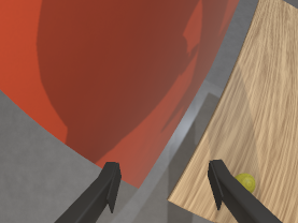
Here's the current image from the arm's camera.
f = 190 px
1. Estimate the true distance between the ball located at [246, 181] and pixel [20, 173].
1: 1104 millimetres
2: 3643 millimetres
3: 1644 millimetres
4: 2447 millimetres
1
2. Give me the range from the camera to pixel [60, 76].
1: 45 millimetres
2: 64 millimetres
2
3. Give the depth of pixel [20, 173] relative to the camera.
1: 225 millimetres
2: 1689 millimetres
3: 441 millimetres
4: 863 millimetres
4
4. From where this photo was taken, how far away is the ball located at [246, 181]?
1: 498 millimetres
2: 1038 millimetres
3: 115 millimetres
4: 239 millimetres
4
